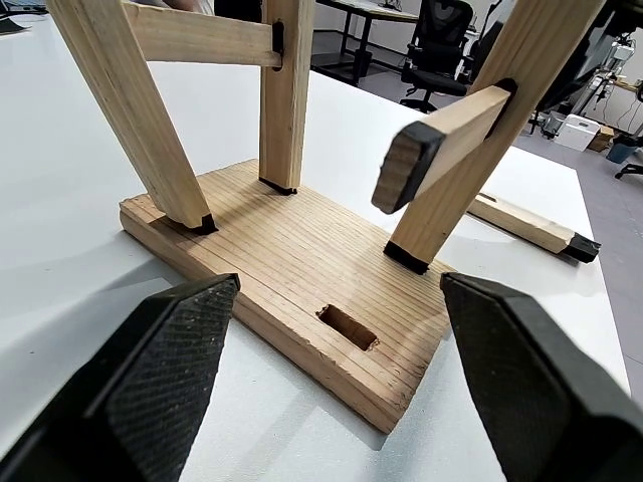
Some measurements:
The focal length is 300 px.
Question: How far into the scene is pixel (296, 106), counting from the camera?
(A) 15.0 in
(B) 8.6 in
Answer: (B)

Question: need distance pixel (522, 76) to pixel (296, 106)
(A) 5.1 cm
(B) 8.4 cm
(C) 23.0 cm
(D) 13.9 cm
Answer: (D)

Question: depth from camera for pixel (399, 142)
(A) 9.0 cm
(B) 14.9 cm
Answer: (A)

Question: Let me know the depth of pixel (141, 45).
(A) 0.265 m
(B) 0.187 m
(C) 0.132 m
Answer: (C)

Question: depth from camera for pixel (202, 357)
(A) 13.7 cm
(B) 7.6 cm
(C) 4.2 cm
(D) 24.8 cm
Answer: (B)

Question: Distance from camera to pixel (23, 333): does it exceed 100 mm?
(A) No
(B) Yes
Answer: (B)

